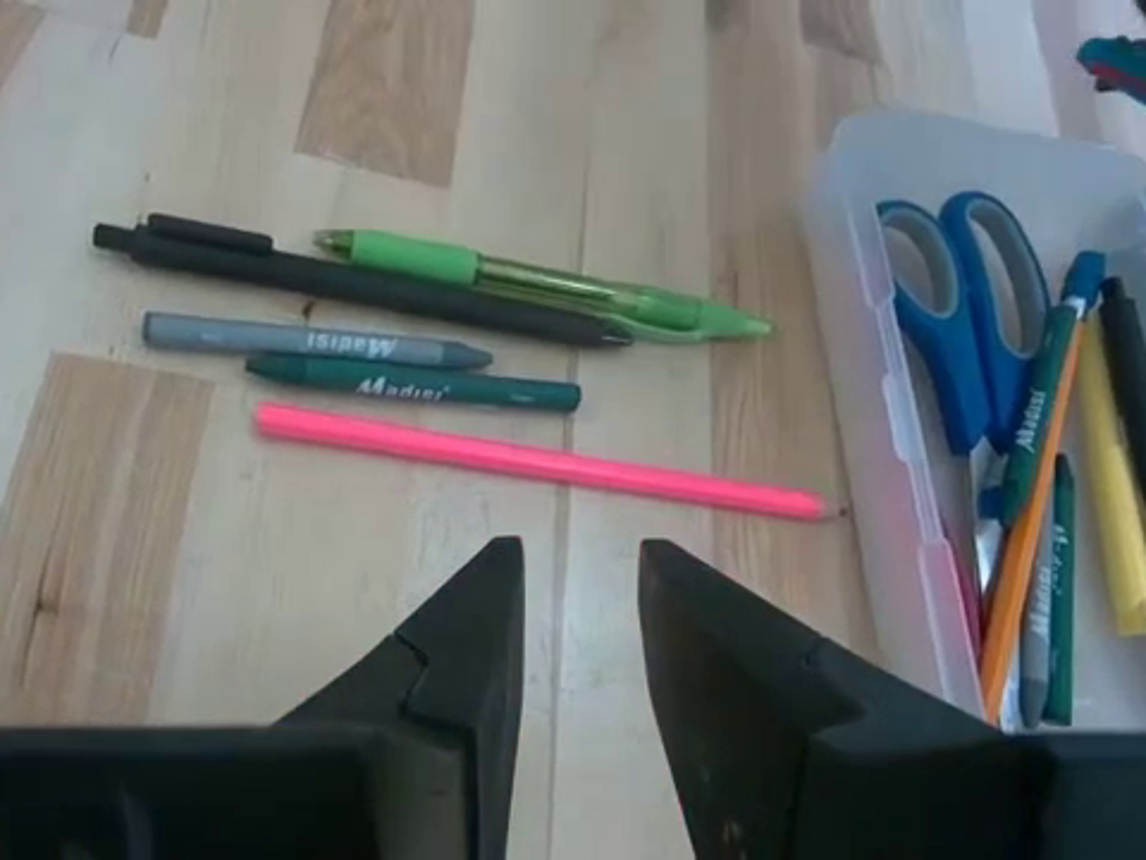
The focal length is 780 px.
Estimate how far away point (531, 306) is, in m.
0.224
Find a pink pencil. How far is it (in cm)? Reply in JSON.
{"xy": [292, 421], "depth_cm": 19.3}
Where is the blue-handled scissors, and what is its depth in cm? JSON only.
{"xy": [975, 349], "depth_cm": 25.8}
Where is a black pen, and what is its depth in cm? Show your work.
Pixel: (175, 242)
Opposite edges: (96, 229), (617, 326)
Size in pixels = √((617 − 96)² + (326 − 229)²) = 530 px
Physical size ≈ 14.2 cm
Distance = focal length × physical size / size in pixels = 780 × 14.2 / 530 = 20.9 cm
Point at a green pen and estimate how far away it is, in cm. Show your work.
Pixel: (667, 318)
Opposite edges: (327, 232), (743, 336)
Size in pixels = √((743 − 327)² + (336 − 232)²) = 429 px
Physical size ≈ 13.1 cm
Distance = focal length × physical size / size in pixels = 780 × 13.1 / 429 = 23.8 cm
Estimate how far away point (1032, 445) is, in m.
0.249
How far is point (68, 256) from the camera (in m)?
0.195
